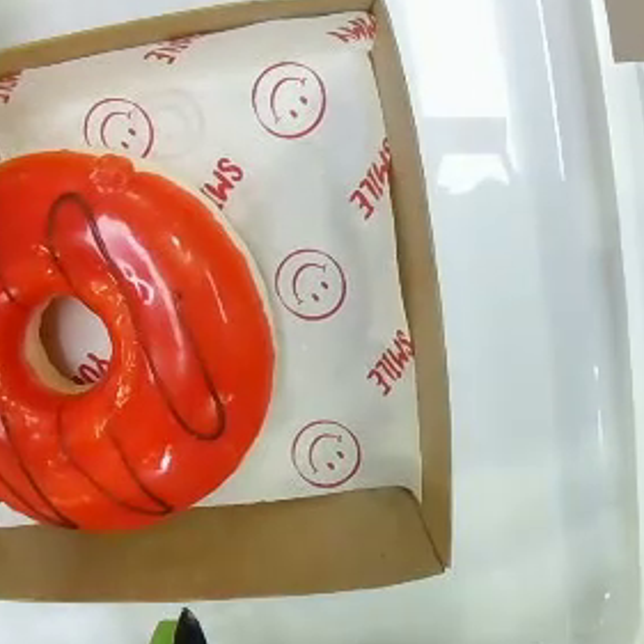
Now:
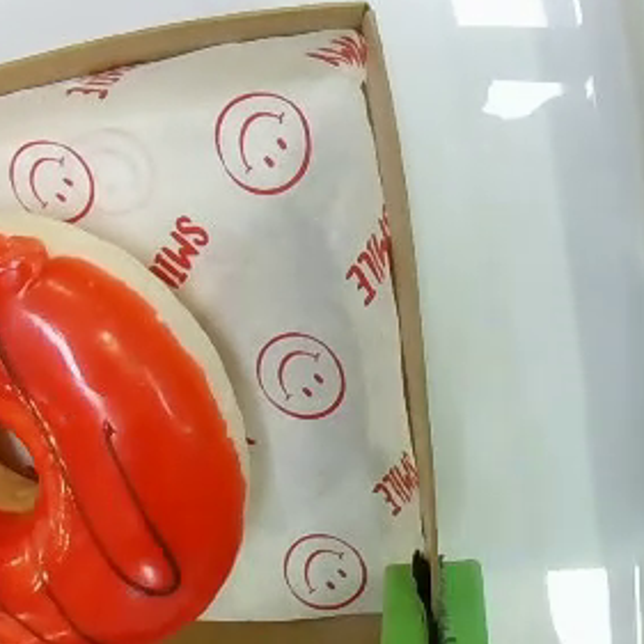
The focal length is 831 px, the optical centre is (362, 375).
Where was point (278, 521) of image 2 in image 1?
[288, 410]
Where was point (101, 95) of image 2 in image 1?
[170, 59]
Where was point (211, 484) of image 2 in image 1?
[252, 356]
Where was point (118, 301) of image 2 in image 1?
[185, 208]
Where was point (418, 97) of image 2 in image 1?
[416, 77]
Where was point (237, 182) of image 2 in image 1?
[267, 129]
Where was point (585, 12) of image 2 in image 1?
[541, 17]
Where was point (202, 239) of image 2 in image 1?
[238, 175]
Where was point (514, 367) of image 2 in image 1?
[486, 288]
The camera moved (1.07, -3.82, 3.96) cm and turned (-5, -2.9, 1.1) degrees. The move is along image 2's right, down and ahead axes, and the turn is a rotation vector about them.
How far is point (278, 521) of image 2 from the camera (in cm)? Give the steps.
In image 1: (288, 410)
Lens distortion: small
Without the rotation = (288, 410) rotated by (5, 2.9, -1.1) degrees = (330, 338)
Parallax in y = 338 - 521 = -183 px
Pixels from centre = 338 - 375 = -37 px
Depth = (focal length * move down - pixels from centre * move ahead) / parallax = (831 * (-3.82) - (-37) * 3.96) / (-183) = (-3174.42 - (-146.52)) / (-183) = -3027.9 / (-183) = 16.5 cm
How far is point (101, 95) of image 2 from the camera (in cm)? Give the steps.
In image 1: (170, 59)
Lens distortion: too large to triangulate
Depth: about 14.1 cm
